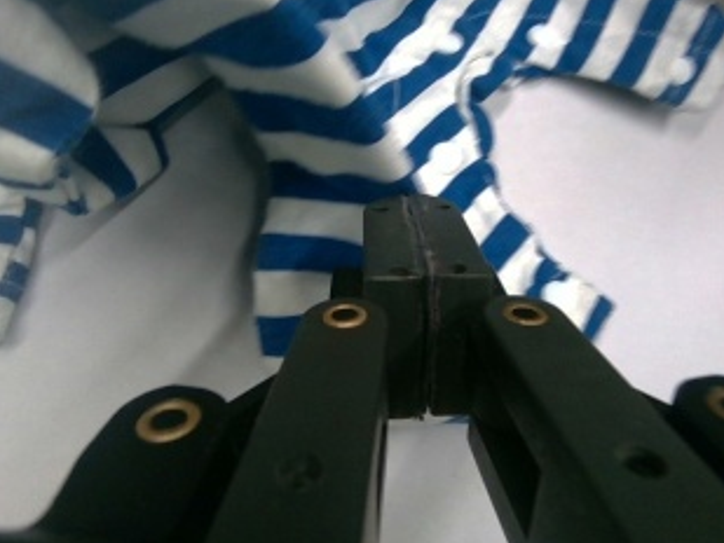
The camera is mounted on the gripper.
What depth would a depth sensor at the camera report for the point at <582, 417>?
1: 0.02 meters 2: 0.10 meters 3: 0.06 meters 4: 0.03 meters
Answer: 3
What depth would a depth sensor at the camera report for the point at <547, 314>?
1: 0.08 meters 2: 0.14 meters
Answer: 1
What depth would a depth sensor at the camera report for the point at <347, 99>?
1: 0.10 meters 2: 0.30 meters 3: 0.06 meters 4: 0.18 meters
Answer: 1
What depth would a depth sensor at the camera report for the point at <223, 87>?
1: 0.07 meters 2: 0.14 meters
Answer: 2
What depth would a depth sensor at the camera report for the point at <331, 106>?
1: 0.23 meters 2: 1.11 meters 3: 0.10 meters 4: 0.51 meters
Answer: 3
